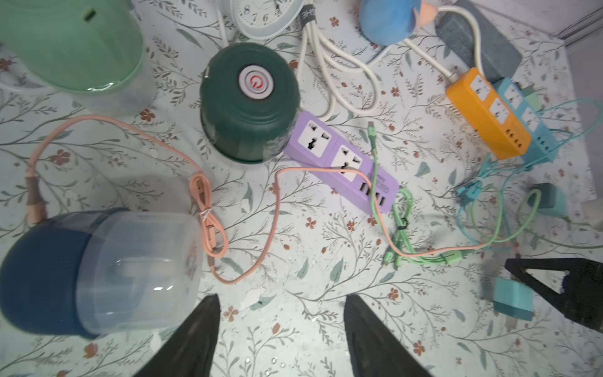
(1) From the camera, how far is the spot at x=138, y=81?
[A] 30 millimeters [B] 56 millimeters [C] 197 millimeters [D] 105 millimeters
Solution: C
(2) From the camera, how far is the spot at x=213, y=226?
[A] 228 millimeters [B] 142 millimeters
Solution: A
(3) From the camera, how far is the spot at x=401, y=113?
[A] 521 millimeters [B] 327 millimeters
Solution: B
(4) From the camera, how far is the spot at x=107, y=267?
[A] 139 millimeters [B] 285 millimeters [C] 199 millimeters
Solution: A
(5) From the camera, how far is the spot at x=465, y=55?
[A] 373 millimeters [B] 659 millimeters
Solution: A
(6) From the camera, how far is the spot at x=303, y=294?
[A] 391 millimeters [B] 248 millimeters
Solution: B
